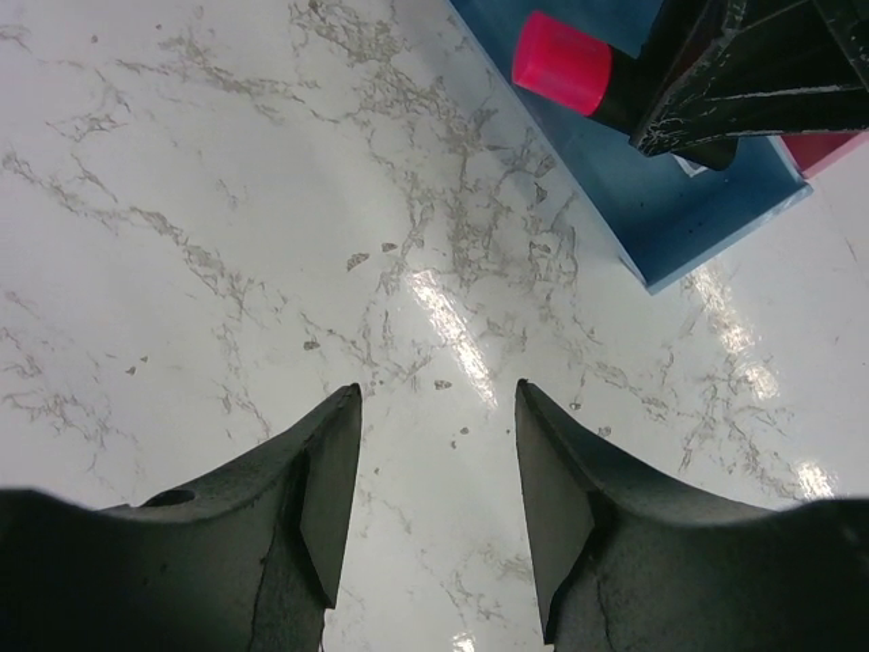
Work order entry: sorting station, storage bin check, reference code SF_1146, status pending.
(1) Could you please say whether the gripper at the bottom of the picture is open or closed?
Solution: The gripper is open.
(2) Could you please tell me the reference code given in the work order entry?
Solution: SF_1146
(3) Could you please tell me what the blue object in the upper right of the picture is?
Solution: An open bin
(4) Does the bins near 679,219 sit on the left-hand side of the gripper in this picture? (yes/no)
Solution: No
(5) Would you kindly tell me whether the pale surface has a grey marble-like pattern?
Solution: Yes, the pale surface has grey marble-like veining.
